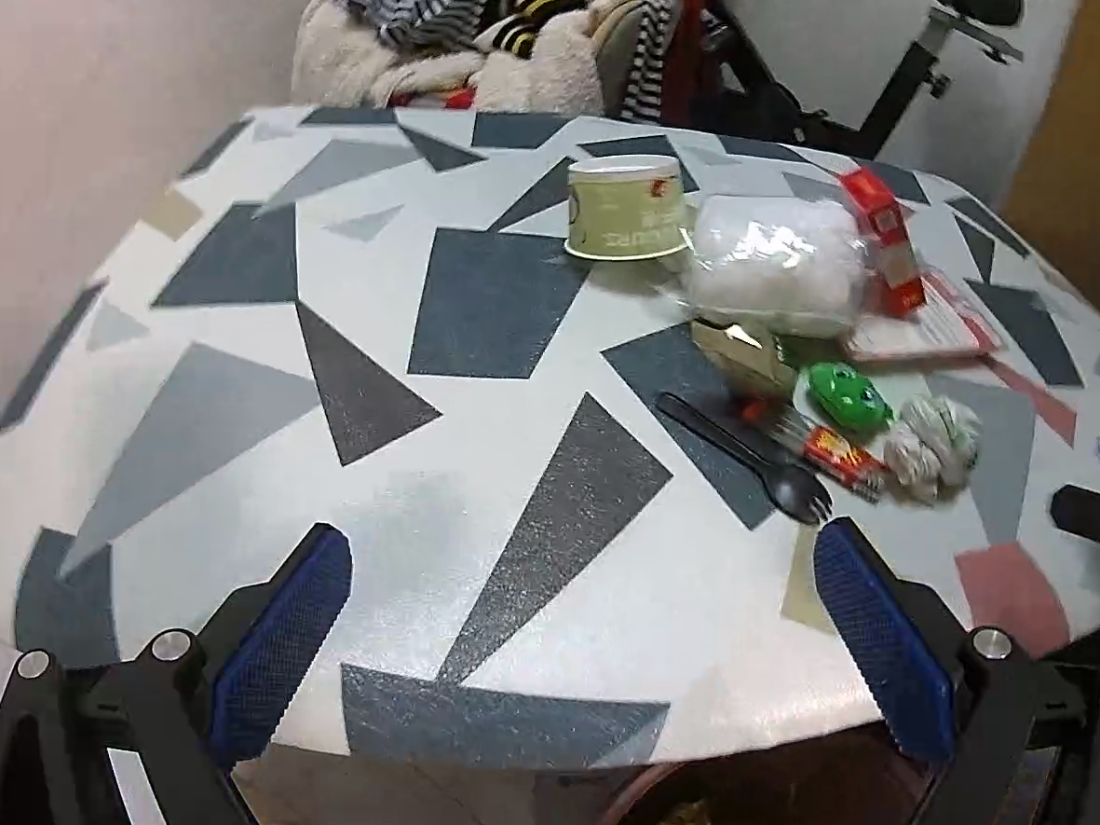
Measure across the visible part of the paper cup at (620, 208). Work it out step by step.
Actual span ≈ 7.3 cm
Edge pixels: (568, 208), (686, 208)
Span in the image = 686 - 568 = 118 px
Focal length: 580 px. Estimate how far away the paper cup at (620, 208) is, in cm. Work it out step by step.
Distance = focal length · actual span / span in the image = 580 · 7.3 / 118 = 35.9 cm
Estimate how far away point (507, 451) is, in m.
0.259
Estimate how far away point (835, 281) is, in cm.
29.7
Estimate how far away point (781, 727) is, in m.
0.179
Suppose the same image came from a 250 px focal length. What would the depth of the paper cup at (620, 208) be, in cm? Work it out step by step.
Distance = focal length · actual span / span in the image = 250 · 7.3 / 118 = 15.5 cm
